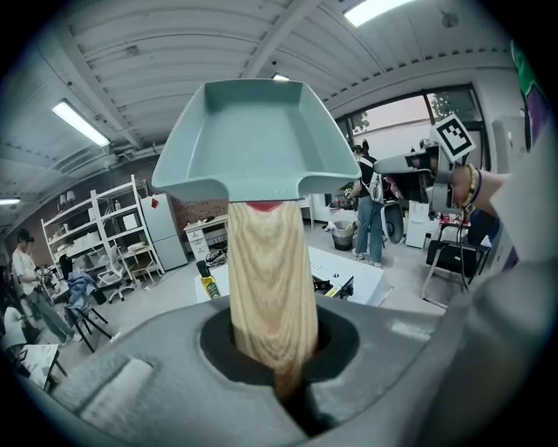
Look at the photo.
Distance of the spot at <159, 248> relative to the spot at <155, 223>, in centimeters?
50.6 centimeters
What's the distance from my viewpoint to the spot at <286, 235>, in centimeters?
7.9 centimeters
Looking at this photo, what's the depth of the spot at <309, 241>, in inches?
107.3 inches
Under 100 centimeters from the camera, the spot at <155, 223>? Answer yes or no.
no
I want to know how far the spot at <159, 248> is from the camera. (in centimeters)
207.3 centimeters
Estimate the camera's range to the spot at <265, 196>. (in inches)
3.2 inches
